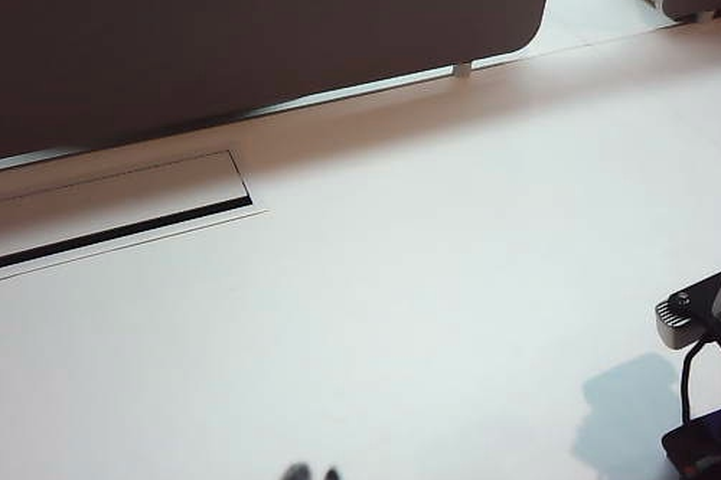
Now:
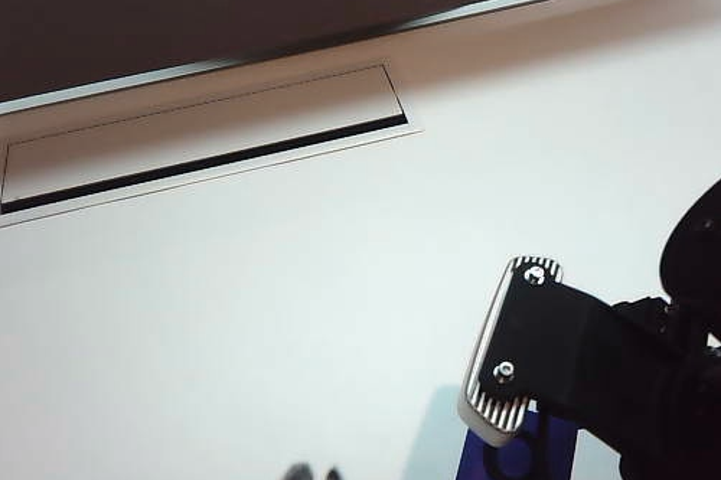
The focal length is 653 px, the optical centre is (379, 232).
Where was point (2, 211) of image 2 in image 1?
out of view
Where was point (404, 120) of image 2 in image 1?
[249, 201]
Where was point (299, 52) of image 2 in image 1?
[146, 140]
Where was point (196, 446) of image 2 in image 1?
out of view
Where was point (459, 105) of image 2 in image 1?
[301, 187]
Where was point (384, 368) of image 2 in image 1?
[229, 442]
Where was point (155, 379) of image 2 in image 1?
out of view
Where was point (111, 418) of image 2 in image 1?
out of view
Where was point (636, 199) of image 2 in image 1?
[458, 265]
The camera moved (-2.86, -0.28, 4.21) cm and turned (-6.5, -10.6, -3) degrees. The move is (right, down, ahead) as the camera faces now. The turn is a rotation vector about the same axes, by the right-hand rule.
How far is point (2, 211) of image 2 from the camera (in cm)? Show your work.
Match in image 1: out of view, so can't triangulate
Depth: about 59.1 cm
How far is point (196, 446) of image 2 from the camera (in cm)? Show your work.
Match in image 1: out of view, so can't triangulate
Depth: about 44.1 cm
